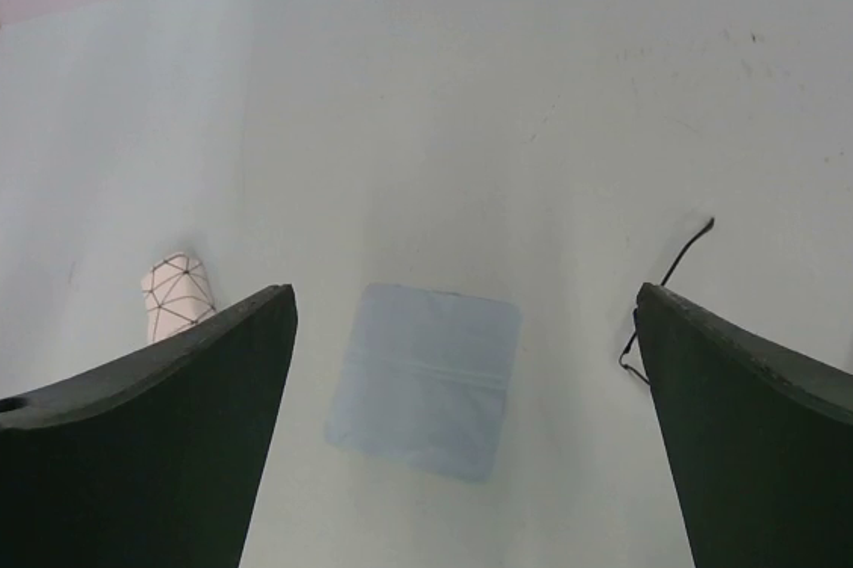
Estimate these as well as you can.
How far left or right of the fingertips is the pale blue cloth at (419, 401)?
[1] left by 3.7 cm
[2] right by 3.7 cm
-> [1] left by 3.7 cm
how far ahead of the gripper tips is the pale blue cloth along its axis
[1] 10.7 cm
[2] 7.4 cm
-> [1] 10.7 cm
